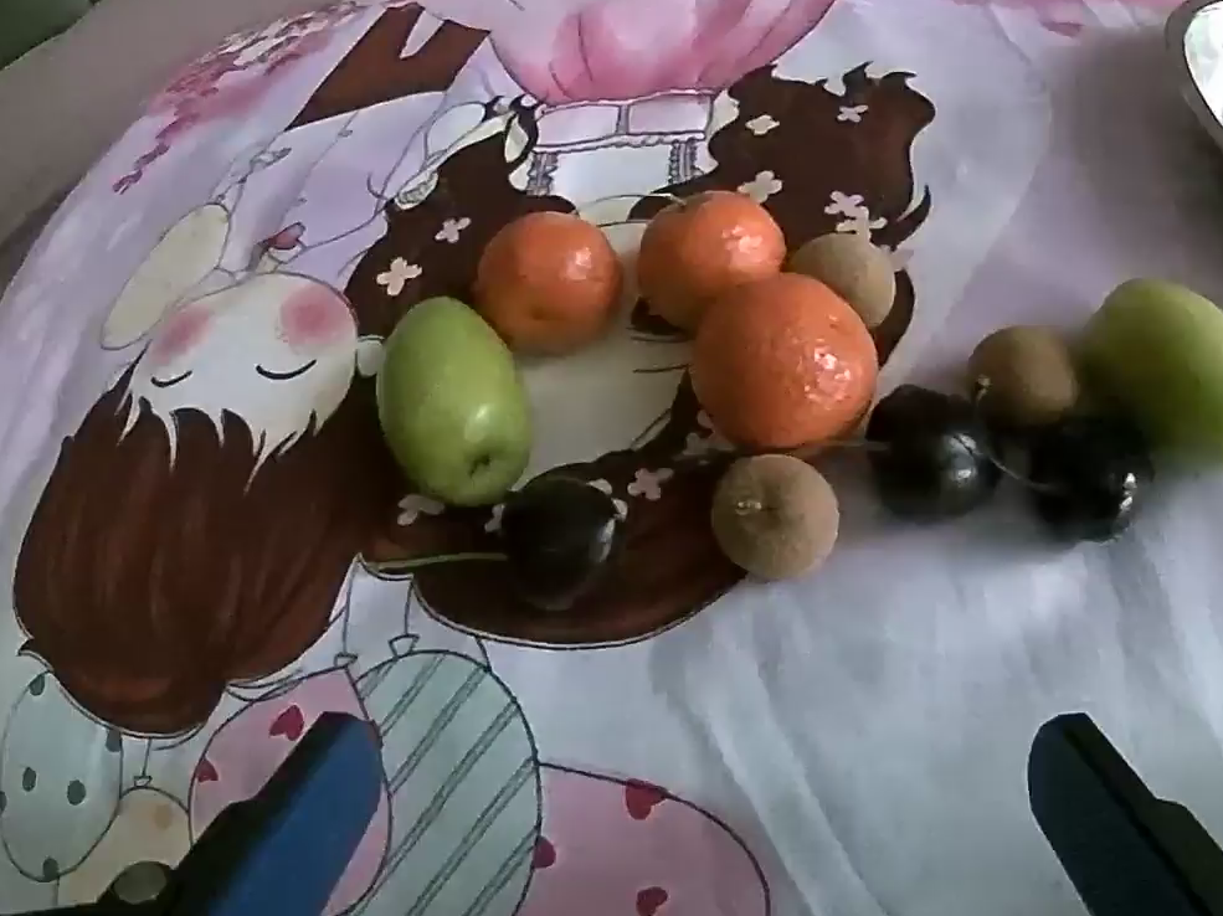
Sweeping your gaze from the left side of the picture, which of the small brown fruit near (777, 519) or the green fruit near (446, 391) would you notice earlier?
the green fruit
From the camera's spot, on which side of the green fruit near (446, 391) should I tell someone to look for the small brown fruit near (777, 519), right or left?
right
